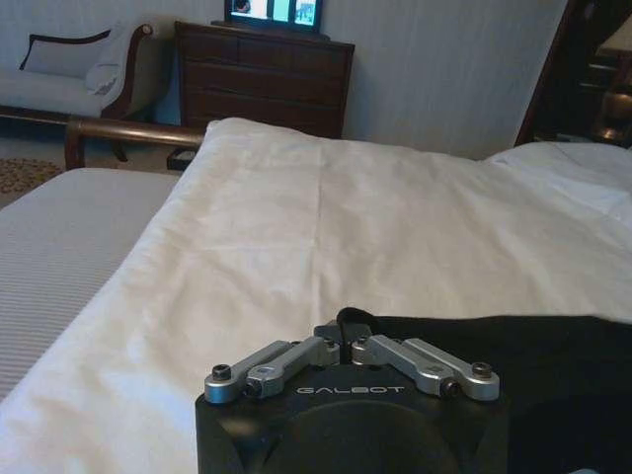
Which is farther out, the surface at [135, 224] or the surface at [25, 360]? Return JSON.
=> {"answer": "surface at [135, 224]"}
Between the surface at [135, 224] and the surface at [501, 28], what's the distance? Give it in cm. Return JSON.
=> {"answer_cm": 311.4}
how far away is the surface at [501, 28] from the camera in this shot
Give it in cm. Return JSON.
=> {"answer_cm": 293.3}
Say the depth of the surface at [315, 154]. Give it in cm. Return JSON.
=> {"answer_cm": 111.9}
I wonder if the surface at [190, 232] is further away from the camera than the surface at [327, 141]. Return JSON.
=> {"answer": false}
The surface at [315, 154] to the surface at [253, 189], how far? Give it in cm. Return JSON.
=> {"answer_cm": 32.6}
